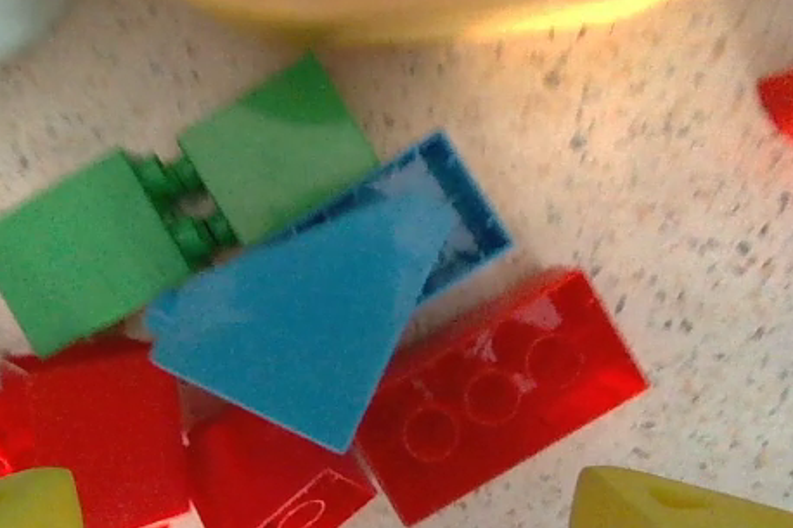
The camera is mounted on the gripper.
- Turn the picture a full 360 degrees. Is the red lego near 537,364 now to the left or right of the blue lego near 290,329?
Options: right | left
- right
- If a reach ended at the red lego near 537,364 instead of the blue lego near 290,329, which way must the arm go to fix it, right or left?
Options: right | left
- left
